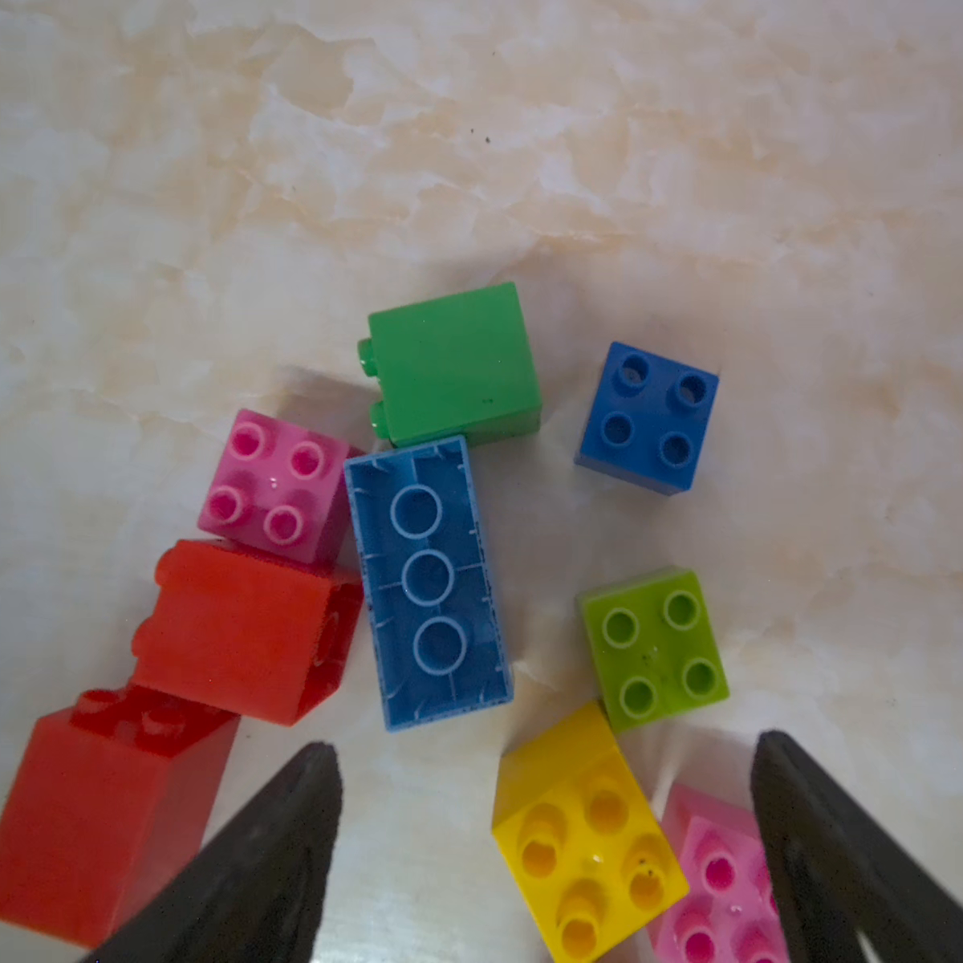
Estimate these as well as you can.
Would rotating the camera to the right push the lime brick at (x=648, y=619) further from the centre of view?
no
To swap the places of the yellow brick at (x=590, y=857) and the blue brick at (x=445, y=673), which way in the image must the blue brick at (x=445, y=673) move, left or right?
right
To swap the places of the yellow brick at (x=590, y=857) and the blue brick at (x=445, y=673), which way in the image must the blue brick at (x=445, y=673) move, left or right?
right
